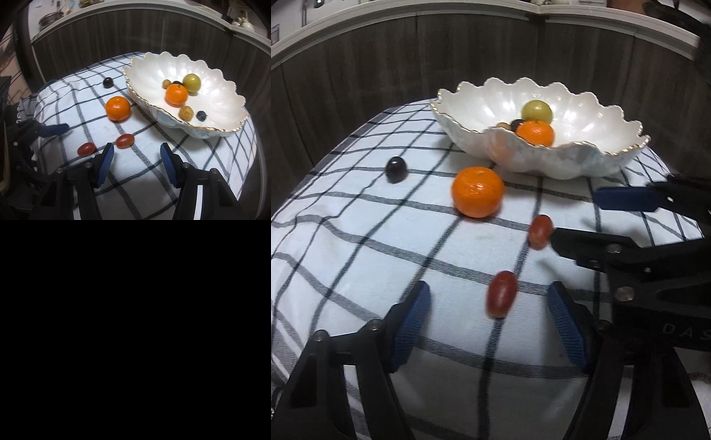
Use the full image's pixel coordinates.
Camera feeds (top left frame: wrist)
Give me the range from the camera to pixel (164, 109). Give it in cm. The depth is 19.6 cm.
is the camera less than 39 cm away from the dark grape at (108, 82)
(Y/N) Y
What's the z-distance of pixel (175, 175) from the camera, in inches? I'd estimate 2.7 in.
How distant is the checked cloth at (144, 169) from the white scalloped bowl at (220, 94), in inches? Roughly 10.1 in in a straight line.
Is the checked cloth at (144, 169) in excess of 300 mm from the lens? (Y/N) N
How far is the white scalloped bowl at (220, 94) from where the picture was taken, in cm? About 20.5 cm.
